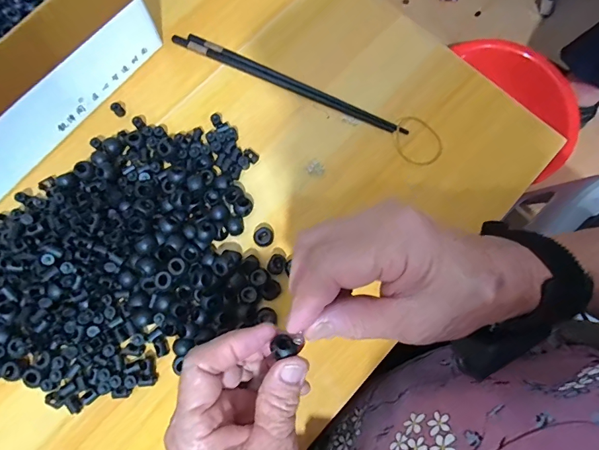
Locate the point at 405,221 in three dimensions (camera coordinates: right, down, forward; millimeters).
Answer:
(53, -2, 192)

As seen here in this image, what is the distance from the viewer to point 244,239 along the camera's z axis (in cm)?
35.1

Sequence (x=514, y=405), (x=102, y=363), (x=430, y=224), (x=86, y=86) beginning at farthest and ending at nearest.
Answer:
(x=86, y=86) → (x=102, y=363) → (x=514, y=405) → (x=430, y=224)

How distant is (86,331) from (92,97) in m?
0.212

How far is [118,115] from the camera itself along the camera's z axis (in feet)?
1.223

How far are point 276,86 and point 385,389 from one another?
0.986 ft

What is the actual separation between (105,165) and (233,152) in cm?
11.1

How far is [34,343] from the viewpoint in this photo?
1.021ft

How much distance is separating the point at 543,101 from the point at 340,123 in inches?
28.51

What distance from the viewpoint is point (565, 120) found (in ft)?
2.834

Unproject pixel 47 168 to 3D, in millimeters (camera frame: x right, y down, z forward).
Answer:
(-236, -53, 363)

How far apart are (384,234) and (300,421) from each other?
0.675ft

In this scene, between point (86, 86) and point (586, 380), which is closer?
point (586, 380)

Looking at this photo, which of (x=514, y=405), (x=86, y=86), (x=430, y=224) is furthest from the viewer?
(x=86, y=86)

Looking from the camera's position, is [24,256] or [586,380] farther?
[24,256]

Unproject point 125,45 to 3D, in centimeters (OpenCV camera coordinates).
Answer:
(-16.3, -16.7, 36.2)

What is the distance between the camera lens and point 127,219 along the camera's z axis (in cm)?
33.1

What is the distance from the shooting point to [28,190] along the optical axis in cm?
35.5

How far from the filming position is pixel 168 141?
0.346 metres

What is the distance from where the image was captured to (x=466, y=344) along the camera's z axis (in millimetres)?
249

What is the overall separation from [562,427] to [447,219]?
0.189 meters

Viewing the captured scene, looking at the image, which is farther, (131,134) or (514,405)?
(131,134)

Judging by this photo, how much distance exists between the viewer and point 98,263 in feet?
1.064
